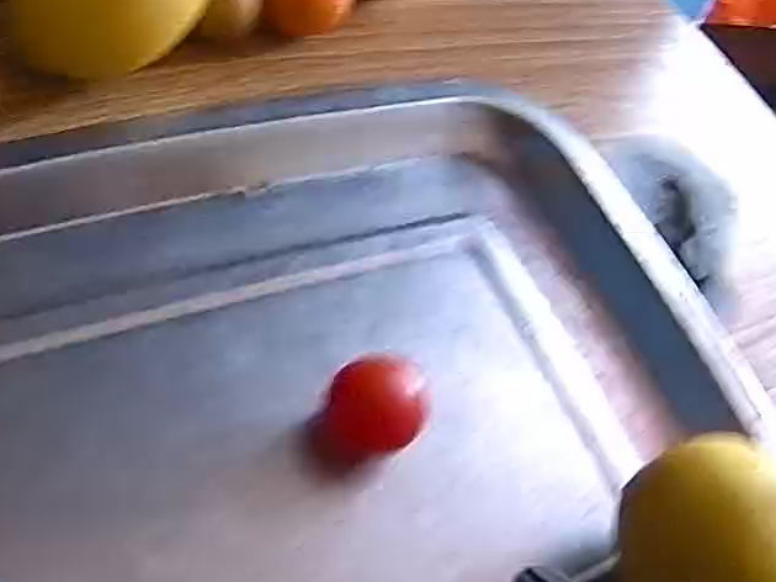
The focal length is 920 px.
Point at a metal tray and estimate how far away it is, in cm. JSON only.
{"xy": [57, 363], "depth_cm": 21.1}
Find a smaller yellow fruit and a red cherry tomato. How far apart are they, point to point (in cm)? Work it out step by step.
Smaller yellow fruit: pixel (234, 6), depth ≈ 26.8 cm
Red cherry tomato: pixel (378, 401), depth ≈ 20.5 cm
Difference across the image ≈ 12.3 cm
Depth difference = 26.8 − 20.5 = 6.3 cm
Straight-line distance = √(difference across the image² + depth difference²) = √(12.3² + 6.3²) = 13.8 cm
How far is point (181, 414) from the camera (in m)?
0.212
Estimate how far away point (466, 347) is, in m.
0.241
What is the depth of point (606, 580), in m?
0.211
